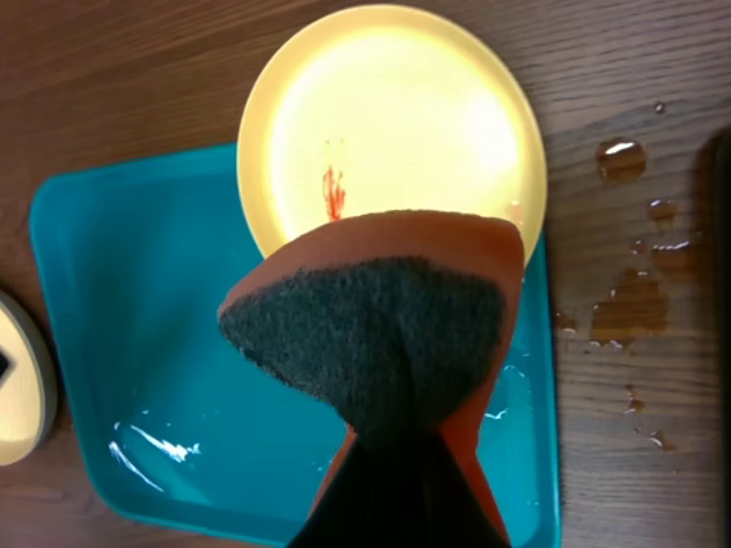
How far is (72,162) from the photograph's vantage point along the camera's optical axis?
16.50 inches

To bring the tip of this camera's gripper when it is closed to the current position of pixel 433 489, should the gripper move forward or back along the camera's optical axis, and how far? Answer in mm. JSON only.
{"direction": "back", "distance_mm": 26}

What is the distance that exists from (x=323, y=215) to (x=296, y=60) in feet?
0.30

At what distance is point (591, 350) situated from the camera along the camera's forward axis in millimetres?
279

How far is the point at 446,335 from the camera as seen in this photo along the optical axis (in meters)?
0.08

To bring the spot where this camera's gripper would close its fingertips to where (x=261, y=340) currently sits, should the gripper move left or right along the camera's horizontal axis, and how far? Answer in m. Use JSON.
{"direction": "left", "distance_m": 0.025}

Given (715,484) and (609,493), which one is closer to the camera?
(715,484)

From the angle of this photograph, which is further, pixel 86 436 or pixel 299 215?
pixel 86 436

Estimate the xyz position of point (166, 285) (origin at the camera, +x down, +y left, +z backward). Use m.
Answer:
(0.009, 0.156, -0.400)

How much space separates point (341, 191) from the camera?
309mm

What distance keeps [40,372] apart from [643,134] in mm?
512

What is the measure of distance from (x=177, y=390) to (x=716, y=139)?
413 mm

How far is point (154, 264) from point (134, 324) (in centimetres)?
6.1

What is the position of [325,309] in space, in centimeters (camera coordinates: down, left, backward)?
(0.6, 0.7, -8.4)

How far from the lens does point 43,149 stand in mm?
430

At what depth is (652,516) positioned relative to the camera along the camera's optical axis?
0.927 feet

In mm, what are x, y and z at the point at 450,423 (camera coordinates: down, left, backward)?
(26, -15, -85)

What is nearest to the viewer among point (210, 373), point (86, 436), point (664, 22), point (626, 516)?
point (664, 22)

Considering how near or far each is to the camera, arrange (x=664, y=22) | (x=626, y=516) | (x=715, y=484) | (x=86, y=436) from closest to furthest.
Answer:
(x=664, y=22), (x=715, y=484), (x=626, y=516), (x=86, y=436)

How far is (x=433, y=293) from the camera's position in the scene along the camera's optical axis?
0.266 ft

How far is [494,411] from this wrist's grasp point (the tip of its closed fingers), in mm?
233

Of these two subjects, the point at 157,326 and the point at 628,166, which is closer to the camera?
the point at 628,166

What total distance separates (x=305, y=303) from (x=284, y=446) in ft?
1.08

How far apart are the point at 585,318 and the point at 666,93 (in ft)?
0.41

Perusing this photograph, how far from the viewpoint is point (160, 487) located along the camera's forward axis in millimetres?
451

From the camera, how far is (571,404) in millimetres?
290

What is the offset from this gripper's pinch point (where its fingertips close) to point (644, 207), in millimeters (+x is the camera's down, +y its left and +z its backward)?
(-70, -143, -159)
